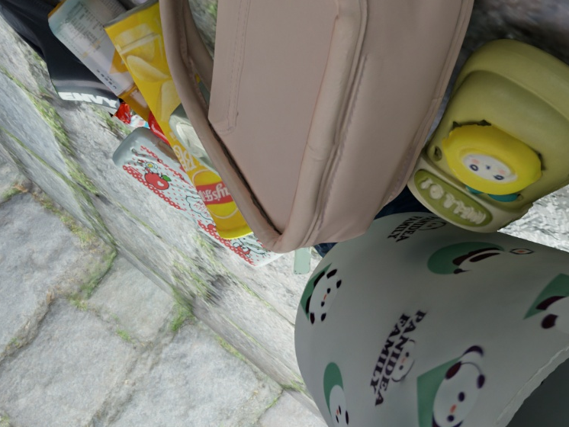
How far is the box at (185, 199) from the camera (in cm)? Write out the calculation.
Edge pixels: (130, 112), (276, 258)
Real size: about 20.4 cm
Size in pixels = sqrt((276 - 130)^2 + (258 - 112)^2) = 206 px
Focal length: about 700 px
Depth = focal length * real size / size in pixels = 700 * 20.4 / 206 = 69.3 cm
